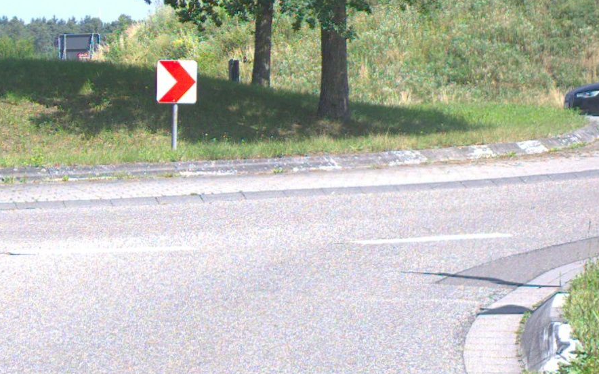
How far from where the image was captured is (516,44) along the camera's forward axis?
206 feet

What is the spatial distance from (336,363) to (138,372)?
44.9 inches

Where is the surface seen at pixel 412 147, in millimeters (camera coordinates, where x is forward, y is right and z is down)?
(28560, 1388, -486)

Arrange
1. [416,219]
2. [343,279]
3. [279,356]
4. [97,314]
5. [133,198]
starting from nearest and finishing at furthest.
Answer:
1. [279,356]
2. [97,314]
3. [343,279]
4. [416,219]
5. [133,198]

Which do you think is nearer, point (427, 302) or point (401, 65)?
point (427, 302)

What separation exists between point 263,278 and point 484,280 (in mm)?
1582

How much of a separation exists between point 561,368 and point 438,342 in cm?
148

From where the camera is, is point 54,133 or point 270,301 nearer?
point 270,301

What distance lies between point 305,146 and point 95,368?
15650 millimetres

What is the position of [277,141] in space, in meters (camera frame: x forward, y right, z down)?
(30.17, -0.28, -0.59)

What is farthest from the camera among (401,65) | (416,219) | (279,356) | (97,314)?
(401,65)

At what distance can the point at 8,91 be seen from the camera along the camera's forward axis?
101ft

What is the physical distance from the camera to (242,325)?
1400cm

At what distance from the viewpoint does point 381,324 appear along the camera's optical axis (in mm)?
14162

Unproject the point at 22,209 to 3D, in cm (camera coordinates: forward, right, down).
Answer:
(2292, -274, 22)

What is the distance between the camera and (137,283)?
1623 cm

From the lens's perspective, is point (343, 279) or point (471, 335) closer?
point (471, 335)

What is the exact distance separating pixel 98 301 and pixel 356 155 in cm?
1263

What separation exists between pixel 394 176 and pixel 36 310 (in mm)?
12045

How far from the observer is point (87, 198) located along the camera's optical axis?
23.4 m

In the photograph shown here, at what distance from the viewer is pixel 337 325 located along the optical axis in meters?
14.0

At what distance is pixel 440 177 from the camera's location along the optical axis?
26290mm

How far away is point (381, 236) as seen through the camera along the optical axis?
20144 mm
